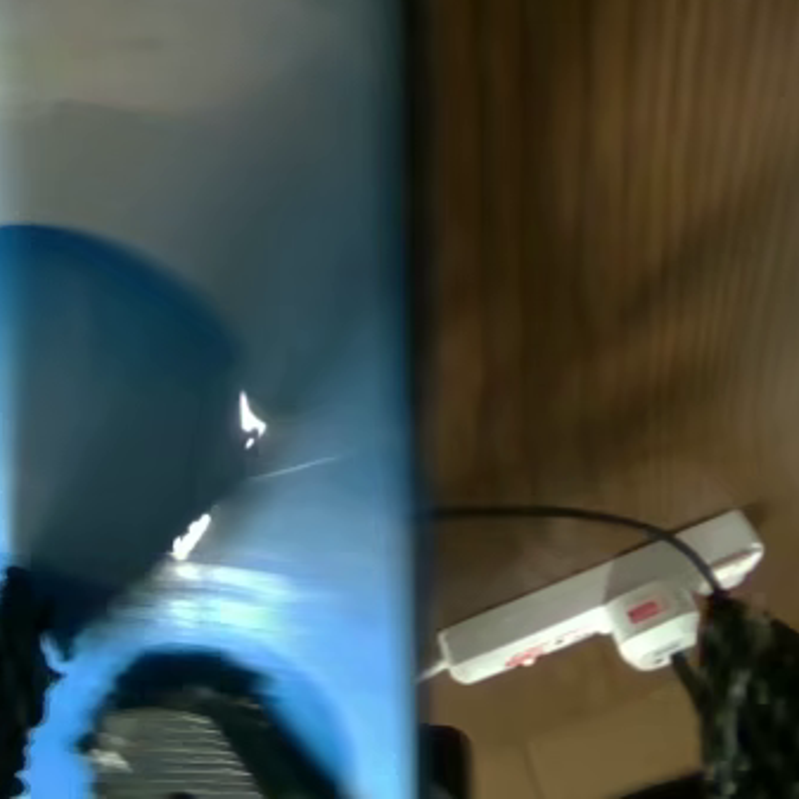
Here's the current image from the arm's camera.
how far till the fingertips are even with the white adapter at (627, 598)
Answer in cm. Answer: The white adapter at (627, 598) is 27.7cm ahead.
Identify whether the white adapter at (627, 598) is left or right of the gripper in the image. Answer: Looks like right.
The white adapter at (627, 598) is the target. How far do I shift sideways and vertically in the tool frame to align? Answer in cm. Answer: Go 14.6cm to the right and 24.5cm down.
